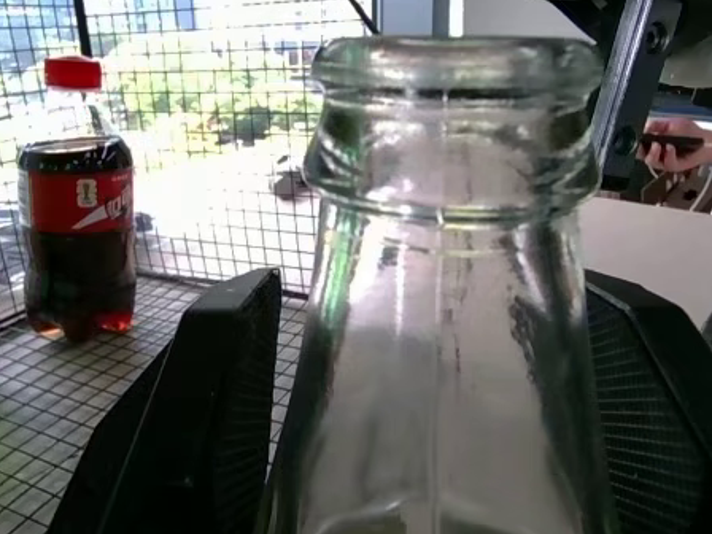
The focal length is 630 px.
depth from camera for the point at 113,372 Estimated at 34.0 centimeters.
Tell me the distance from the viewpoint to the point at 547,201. It's roughly 7.1 centimeters from the lens.
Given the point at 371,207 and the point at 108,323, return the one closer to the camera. The point at 371,207 is nearer the lens.
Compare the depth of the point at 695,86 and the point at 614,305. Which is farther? I'd go with the point at 695,86.
